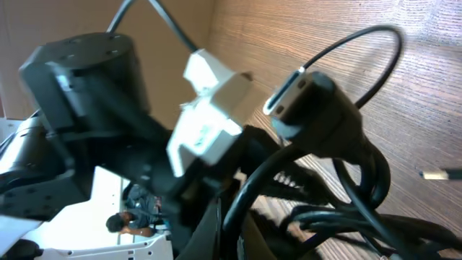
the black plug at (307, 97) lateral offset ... Right by 3.3 cm
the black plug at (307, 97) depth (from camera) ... 10.0 cm
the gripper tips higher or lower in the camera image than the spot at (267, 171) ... Lower
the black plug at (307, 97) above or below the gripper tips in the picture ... Above
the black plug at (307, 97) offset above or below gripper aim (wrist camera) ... Up by 4.2 cm
